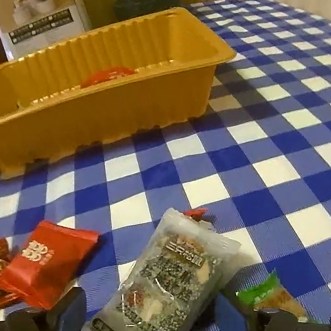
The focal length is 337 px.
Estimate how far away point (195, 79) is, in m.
0.258
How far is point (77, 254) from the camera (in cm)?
20.3
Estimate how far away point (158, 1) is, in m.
0.492
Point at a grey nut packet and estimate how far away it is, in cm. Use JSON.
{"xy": [172, 290], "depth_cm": 15.2}
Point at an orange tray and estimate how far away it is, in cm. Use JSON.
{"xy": [78, 128], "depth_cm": 28.6}
